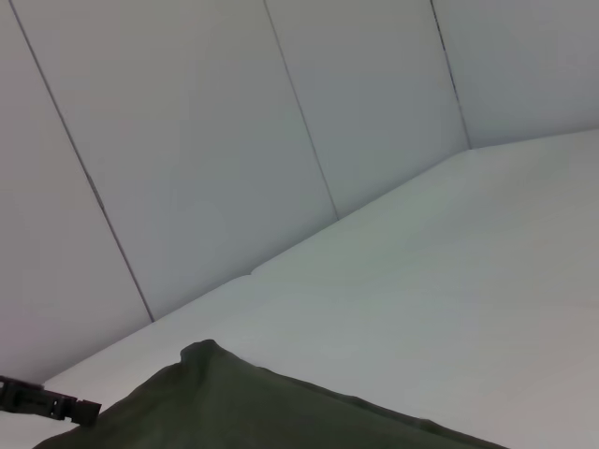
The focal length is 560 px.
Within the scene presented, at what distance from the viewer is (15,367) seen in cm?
74.5

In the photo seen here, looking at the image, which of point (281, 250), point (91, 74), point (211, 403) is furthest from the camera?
point (281, 250)

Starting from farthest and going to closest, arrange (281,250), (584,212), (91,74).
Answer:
(281,250)
(91,74)
(584,212)

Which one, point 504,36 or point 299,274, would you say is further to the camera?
point 504,36

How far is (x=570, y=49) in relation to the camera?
954 millimetres

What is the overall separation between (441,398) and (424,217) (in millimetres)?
482

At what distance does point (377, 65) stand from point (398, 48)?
0.062m

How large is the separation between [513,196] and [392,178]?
0.337 metres

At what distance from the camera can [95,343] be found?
2.630 ft

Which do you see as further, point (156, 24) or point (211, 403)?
point (156, 24)

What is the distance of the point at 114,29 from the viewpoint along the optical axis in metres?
0.794

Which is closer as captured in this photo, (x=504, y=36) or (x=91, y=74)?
(x=91, y=74)

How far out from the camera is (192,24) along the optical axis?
2.829 ft

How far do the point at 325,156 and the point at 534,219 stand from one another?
427mm

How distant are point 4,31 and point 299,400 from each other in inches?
23.28

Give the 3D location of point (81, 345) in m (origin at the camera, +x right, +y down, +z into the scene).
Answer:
(-0.308, 0.164, 0.791)

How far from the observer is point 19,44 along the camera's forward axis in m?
0.725

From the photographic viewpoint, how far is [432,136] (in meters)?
1.164

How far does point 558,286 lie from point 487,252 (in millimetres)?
137

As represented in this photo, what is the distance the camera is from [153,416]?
531mm

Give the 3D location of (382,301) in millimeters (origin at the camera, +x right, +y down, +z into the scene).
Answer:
(83, 80, 607)

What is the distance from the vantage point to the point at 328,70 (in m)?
1.013

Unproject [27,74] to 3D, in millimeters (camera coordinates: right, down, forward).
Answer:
(-355, -195, 732)
